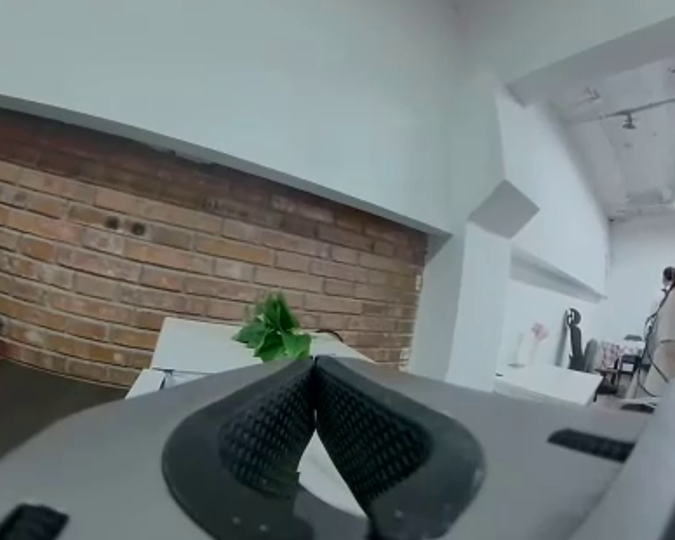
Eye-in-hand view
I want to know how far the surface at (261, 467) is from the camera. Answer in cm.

The camera is 7.7 cm from the surface at (261, 467).

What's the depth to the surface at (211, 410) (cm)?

Roughly 6.8 cm from the viewpoint.

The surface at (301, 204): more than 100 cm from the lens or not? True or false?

false

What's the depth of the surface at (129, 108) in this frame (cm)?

41.7 cm from the camera.

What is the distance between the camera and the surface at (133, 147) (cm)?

That's 52.5 cm.

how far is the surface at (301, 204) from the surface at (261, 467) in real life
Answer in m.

About 0.781 m, straight-line.

